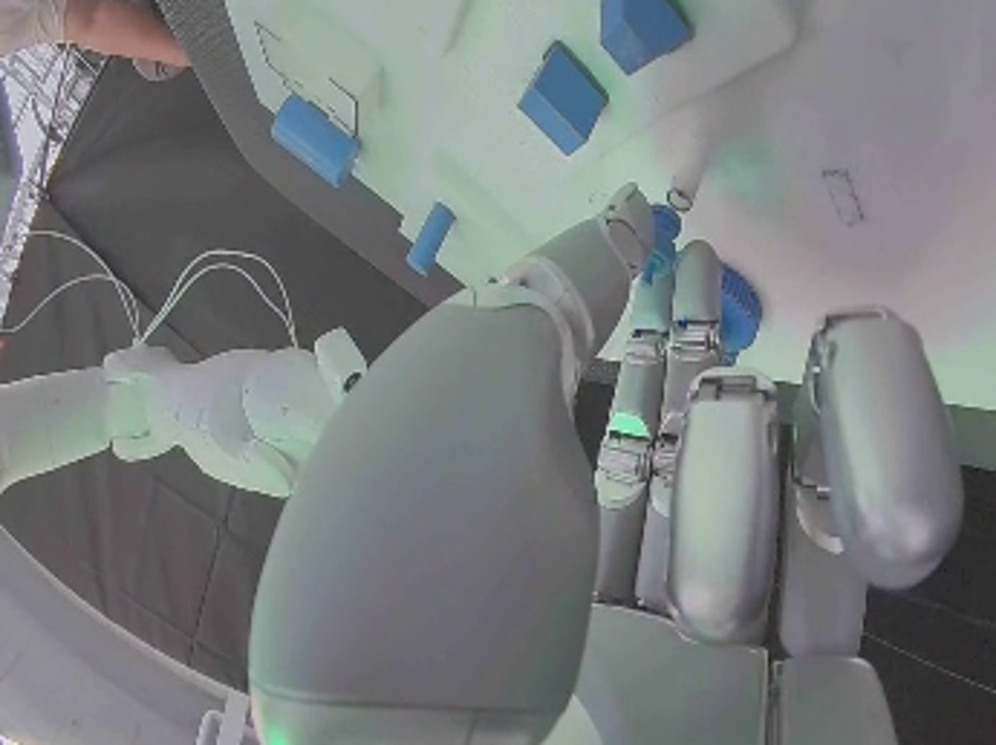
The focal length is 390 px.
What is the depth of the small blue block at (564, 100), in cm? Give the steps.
Physical size ≈ 2.0 cm
Endpoints: (539, 73), (590, 128)
Size in pixels = √((590 - 539)² + (128 - 73)²) = 75 px
Depth = focal length · physical size / size in pixels = 390 · 2.0 / 75 = 10.4 cm
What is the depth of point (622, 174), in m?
0.146
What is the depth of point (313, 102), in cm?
20.8
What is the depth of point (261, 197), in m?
0.801
